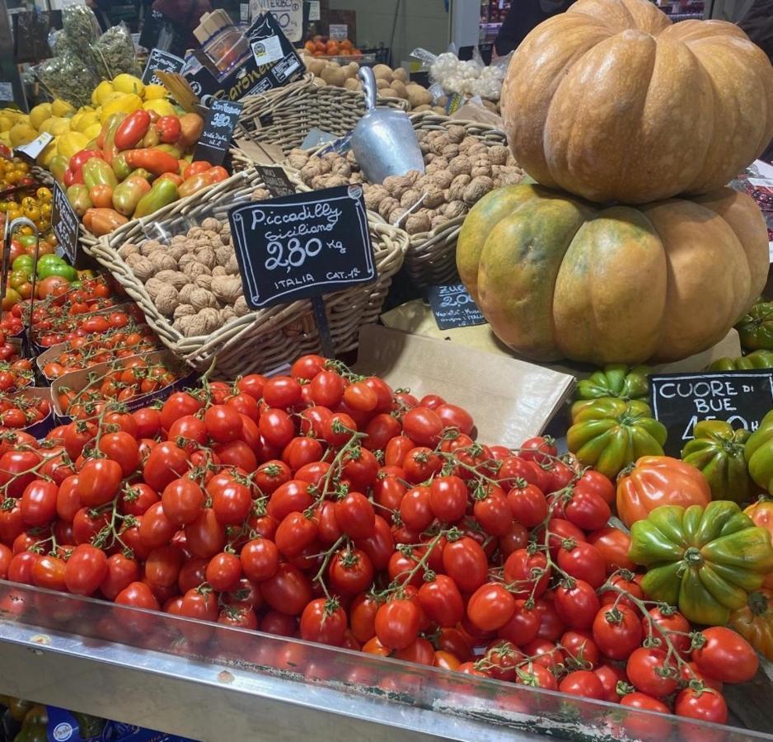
Q1. What's the z-distance of the wicker basket at pixel (260,325) from the camera in meters?
A1. 1.36

Q2. What's the z-distance of the metal scoop from the camera in meters?
A2. 1.74

Q3. What's the z-distance of the large orange pumpkin at pixel (612,272) from the camera in meters?
A3. 1.31

Q4. What's the z-distance of the spot at (688,548) from the camera in meters?
A4. 1.05

Q5. What's the z-distance of the spot at (145,263) from the camera in meters?
A5. 1.54

Q6. What's the z-distance of the spot at (300,251) from the camera in meters?
A6. 1.32

